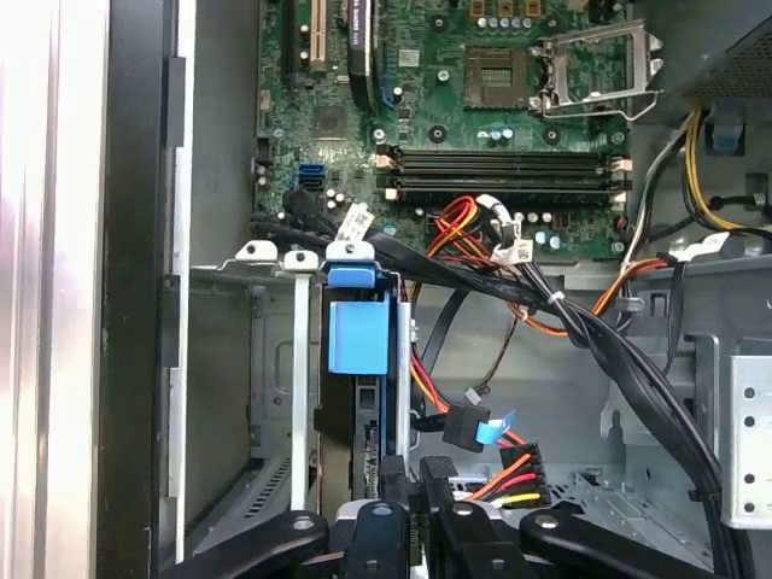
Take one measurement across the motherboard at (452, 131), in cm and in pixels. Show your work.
Actual size ~ 24.3 cm
Edges: (257, 131), (626, 131)
Size in pixels = 626 - 257 = 369 px
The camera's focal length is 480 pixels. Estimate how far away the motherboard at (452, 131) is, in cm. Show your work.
Distance = focal length * actual size / size in pixels = 480 * 24.3 / 369 = 31.6 cm
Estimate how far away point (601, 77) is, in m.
0.31
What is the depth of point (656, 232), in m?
0.32
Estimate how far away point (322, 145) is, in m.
0.32
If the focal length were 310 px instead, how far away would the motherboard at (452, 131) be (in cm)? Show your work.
Distance = focal length * actual size / size in pixels = 310 * 24.3 / 369 = 20.4 cm
